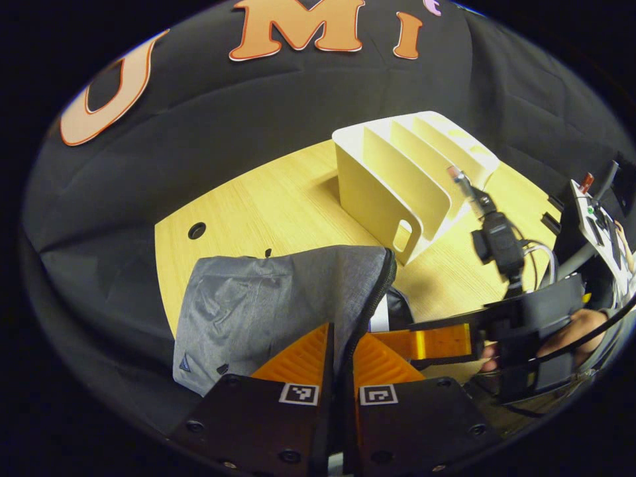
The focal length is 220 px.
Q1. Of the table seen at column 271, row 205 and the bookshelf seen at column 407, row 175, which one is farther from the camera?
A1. the table

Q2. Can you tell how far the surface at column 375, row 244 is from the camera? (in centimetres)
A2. about 41.0 cm

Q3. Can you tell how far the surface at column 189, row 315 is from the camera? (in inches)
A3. about 12.4 in

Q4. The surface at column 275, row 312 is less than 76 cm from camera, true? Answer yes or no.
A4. yes

